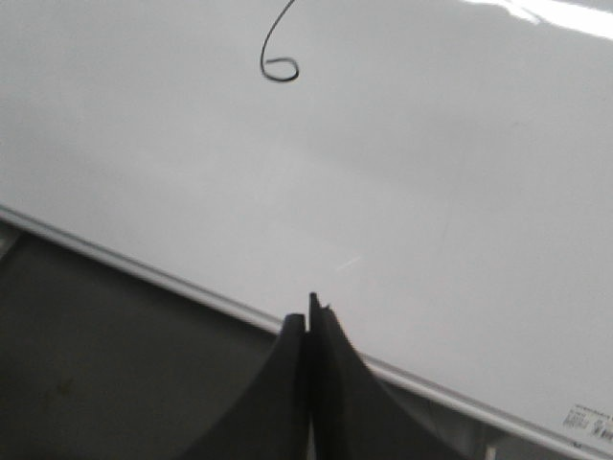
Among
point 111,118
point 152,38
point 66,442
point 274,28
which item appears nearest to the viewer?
point 274,28

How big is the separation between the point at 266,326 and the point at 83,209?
236 millimetres

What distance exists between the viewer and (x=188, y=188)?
46.2 cm

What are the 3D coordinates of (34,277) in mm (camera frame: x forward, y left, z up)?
(1277, 723, -157)

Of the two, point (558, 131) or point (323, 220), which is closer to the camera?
point (558, 131)

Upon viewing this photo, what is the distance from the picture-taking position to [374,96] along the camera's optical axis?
372 millimetres

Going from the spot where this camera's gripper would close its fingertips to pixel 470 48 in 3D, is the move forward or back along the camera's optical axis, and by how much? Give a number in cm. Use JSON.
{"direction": "forward", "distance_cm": 22.0}

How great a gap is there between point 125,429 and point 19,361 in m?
0.328

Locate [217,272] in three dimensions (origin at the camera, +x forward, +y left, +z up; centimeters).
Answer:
(49.0, 8.9, -5.6)

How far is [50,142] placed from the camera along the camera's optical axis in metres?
0.495

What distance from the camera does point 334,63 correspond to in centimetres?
37.2

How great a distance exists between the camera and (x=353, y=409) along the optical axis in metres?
0.073

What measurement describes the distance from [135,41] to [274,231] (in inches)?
8.25

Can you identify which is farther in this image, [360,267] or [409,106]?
[360,267]

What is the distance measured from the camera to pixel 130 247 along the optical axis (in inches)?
20.27

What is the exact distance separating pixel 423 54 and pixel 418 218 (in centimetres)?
13.2

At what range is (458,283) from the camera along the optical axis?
411 mm

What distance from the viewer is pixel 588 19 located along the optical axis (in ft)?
1.009

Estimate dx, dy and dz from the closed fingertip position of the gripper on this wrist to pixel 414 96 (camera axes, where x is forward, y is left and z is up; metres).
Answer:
(0.246, -0.082, 0.126)

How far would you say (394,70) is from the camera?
359mm

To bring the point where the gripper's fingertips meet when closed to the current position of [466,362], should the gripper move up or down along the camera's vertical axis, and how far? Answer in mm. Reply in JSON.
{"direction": "down", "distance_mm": 100}

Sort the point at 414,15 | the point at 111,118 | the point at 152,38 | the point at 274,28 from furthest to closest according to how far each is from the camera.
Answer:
the point at 111,118 > the point at 152,38 > the point at 274,28 > the point at 414,15

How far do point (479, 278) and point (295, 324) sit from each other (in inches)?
13.23

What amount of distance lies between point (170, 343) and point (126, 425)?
20.2 cm

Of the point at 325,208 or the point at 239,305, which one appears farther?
the point at 239,305

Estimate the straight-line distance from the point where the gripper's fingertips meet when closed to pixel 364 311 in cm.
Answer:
34.4

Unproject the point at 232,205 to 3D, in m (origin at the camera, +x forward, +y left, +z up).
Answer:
(0.454, 0.069, 0.013)
